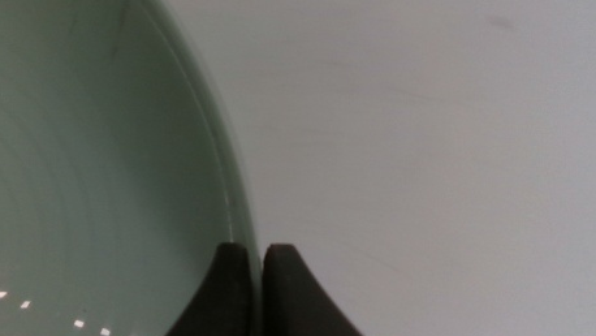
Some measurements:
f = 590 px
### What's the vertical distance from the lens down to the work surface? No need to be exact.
25 cm.

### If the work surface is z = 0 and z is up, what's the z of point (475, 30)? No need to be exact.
0 cm.

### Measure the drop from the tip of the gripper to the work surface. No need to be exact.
14 cm.

